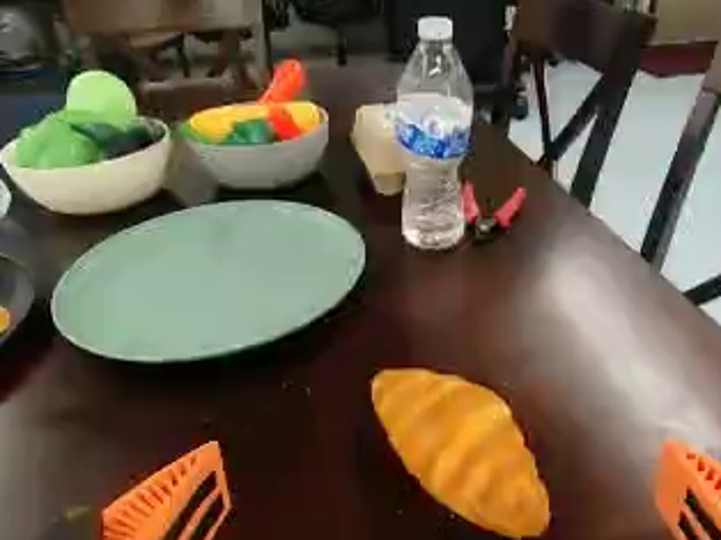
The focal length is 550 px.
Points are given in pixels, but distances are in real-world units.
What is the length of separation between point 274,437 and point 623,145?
2.97 metres

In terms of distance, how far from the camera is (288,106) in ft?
2.33

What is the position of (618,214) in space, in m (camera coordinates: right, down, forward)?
(1.061, -0.230, 2.169)

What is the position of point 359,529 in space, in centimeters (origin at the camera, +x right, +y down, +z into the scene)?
(-0.1, 13.9, 28.1)

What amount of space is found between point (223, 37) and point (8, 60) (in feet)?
7.14

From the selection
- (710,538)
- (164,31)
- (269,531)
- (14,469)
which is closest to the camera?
(710,538)

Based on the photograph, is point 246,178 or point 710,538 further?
point 246,178

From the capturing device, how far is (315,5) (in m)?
3.41

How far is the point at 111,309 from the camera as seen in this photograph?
48.2cm

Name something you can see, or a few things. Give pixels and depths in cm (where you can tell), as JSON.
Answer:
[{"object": "croissant", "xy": [462, 456], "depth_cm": 27.0}, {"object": "empty green plate", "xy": [212, 279], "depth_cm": 51.5}, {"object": "black plate", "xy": [21, 297], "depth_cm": 50.9}, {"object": "water bottle", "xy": [435, 141]}]

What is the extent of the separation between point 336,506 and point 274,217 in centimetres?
35.6

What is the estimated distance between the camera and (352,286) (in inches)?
18.07

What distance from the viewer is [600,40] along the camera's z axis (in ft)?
2.55

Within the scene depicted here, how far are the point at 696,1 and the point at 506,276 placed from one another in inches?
201.36

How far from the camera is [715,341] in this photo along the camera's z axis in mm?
375

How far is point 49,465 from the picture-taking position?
0.35m

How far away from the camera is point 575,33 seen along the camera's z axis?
2.776 feet

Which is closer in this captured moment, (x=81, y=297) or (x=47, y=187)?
(x=81, y=297)
